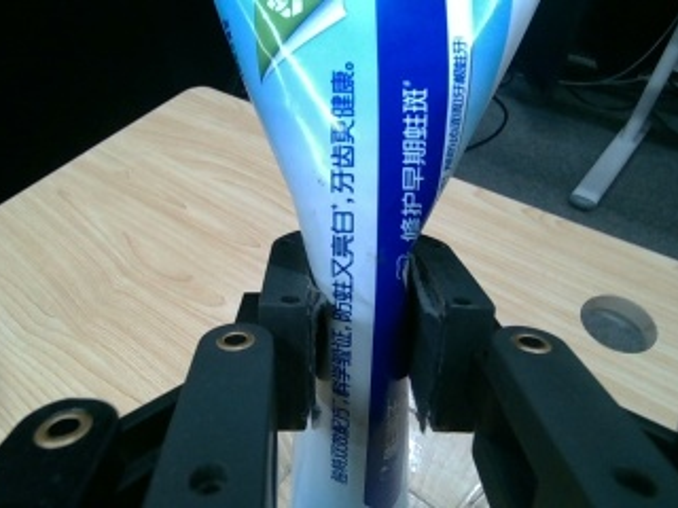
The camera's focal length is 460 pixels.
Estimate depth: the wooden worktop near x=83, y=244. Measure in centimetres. 42.1 cm.
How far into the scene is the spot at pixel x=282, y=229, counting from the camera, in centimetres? 41.9 cm.
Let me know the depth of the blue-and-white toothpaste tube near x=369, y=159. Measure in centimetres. 7.4 cm.
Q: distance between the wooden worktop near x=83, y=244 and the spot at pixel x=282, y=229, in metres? 0.189 m.
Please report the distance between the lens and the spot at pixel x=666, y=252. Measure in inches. 45.8 in.
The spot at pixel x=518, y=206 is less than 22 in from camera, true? Yes.
